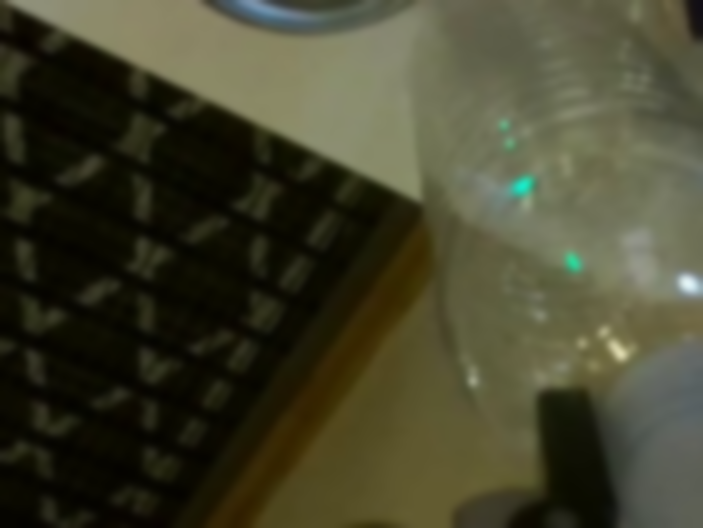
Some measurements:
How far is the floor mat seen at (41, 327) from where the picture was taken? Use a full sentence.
The camera depth at the floor mat seen at (41, 327) is 1202 millimetres.
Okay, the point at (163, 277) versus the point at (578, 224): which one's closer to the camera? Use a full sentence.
When the point at (163, 277) and the point at (578, 224) are compared by distance to the camera, the closer is the point at (578, 224).
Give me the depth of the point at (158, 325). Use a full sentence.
The distance from the camera to the point at (158, 325) is 1212 millimetres.
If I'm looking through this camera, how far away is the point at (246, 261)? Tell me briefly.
The depth of the point at (246, 261) is 1184 millimetres.
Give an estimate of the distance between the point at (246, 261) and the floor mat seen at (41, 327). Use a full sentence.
A string stretched from the point at (246, 261) to the floor mat seen at (41, 327) would measure 212 millimetres.
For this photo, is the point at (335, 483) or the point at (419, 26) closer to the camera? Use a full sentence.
Between the point at (335, 483) and the point at (419, 26), the one closer to the camera is the point at (419, 26).
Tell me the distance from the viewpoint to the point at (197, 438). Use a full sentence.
In camera coordinates, the point at (197, 438) has a depth of 1284 millimetres.
